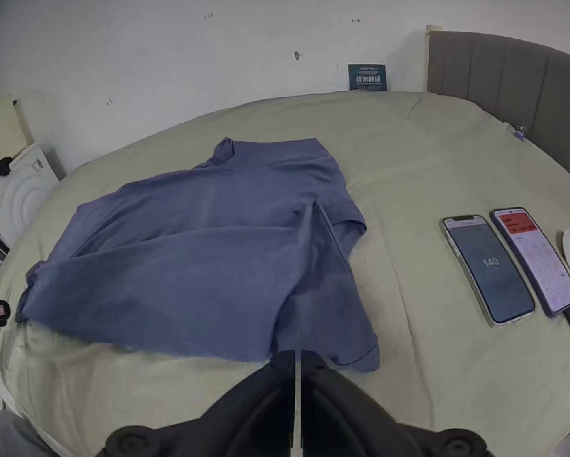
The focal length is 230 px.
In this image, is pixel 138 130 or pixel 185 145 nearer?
pixel 185 145

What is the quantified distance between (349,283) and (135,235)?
0.315 m

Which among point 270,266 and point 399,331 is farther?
point 270,266

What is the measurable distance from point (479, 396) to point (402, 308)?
0.106m

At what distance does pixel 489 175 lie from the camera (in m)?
0.277

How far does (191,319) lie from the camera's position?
0.182 m

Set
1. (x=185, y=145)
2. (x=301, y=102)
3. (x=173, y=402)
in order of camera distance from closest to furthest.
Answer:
(x=173, y=402)
(x=185, y=145)
(x=301, y=102)

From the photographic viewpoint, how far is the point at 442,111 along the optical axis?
0.498 m

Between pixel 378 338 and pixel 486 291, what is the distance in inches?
4.94

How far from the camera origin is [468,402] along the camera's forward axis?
0.101 meters

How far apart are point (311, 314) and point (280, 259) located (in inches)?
2.36

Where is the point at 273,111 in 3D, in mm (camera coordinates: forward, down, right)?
(692, -382, -41)

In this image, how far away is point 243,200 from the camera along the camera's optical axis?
311 millimetres

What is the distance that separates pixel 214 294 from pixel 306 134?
0.391 m

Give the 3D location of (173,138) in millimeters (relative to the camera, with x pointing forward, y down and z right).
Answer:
(717, -321, -390)

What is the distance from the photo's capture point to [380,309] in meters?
0.179

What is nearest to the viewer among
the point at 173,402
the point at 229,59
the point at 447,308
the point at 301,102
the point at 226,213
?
the point at 173,402

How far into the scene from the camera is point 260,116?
662mm

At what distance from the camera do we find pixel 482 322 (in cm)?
14.3

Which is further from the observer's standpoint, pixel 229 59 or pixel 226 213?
pixel 229 59

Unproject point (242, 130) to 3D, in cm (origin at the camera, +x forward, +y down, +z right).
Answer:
(57.5, -25.9, -11.3)

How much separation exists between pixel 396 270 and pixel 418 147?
0.912 feet

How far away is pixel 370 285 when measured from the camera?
0.199m
